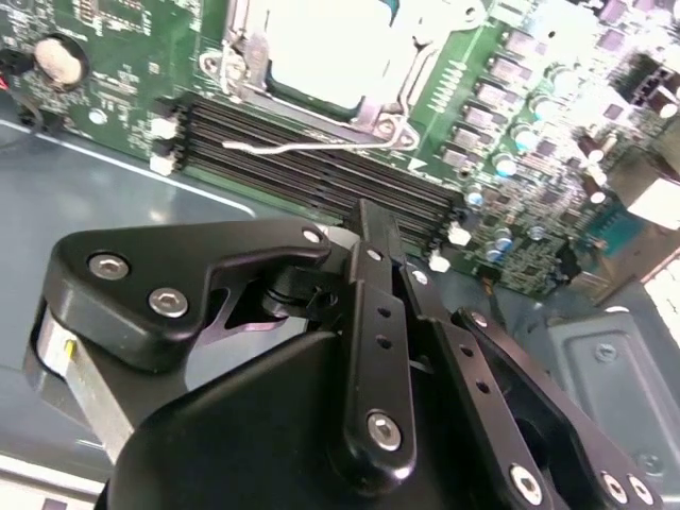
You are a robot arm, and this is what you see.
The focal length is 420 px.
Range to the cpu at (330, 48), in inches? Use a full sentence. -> The cpu at (330, 48) lies at roughly 6.6 in from the camera.
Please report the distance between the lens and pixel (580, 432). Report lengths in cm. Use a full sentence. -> The distance between the lens and pixel (580, 432) is 9.0 cm.
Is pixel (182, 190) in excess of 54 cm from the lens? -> no
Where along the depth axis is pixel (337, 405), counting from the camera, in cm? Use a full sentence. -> From where the picture was taken, pixel (337, 405) is about 7.0 cm away.
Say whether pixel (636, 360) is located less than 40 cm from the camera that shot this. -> yes
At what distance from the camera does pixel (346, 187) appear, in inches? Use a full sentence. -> Pixel (346, 187) lies at roughly 8.6 in from the camera.
